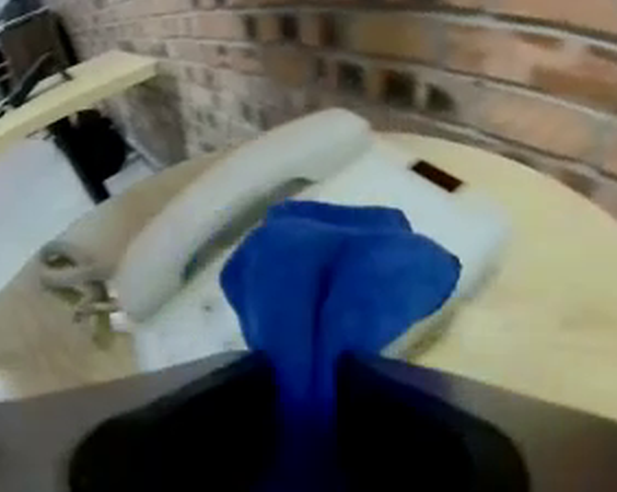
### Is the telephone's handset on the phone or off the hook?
The handset is resting on the phone.

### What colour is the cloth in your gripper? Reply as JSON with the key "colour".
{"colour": "blue"}

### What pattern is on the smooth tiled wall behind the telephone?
The wall behind the telephone isn't smooth tile; it's made of bricks.

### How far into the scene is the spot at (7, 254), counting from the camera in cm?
161.9 cm

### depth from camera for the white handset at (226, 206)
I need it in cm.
19.4 cm

